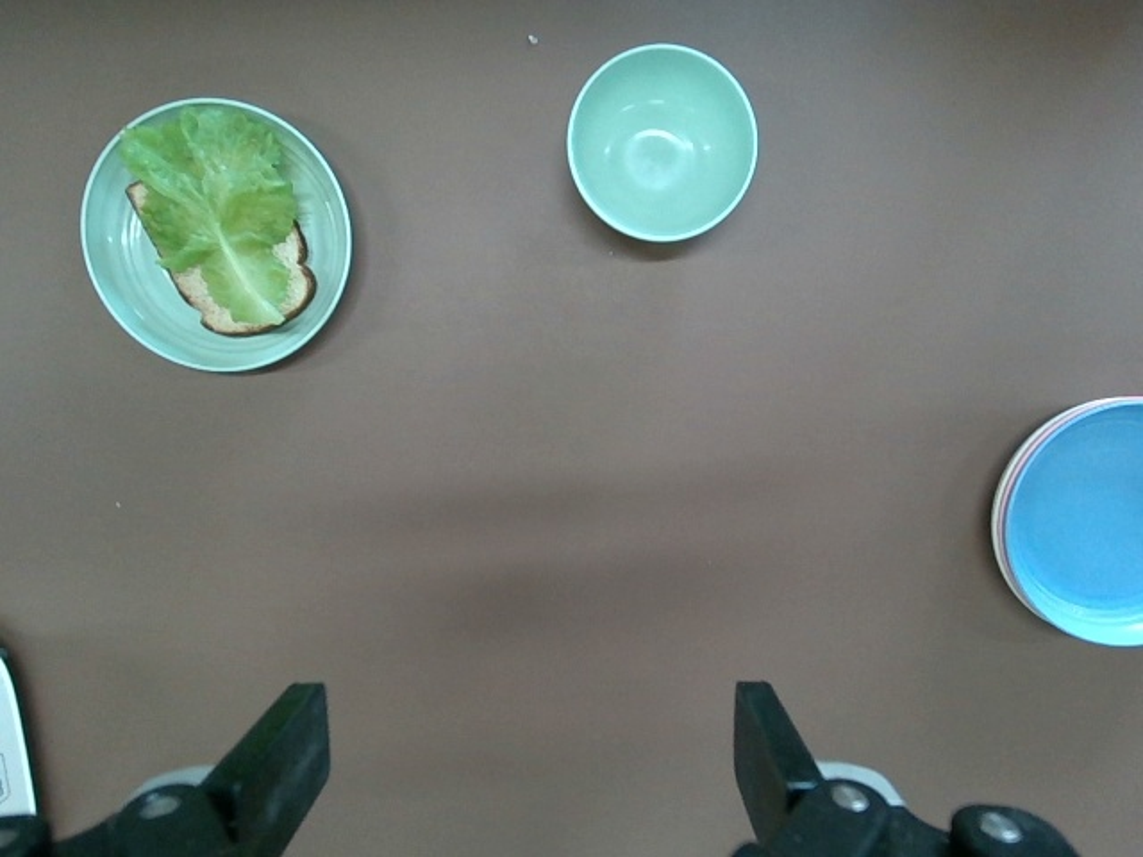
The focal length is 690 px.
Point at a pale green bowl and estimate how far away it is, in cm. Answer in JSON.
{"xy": [661, 129], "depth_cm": 52.1}
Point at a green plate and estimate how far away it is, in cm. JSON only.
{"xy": [140, 299], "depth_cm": 53.2}
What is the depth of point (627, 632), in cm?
58.2
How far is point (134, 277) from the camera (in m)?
0.530
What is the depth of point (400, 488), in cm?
56.5
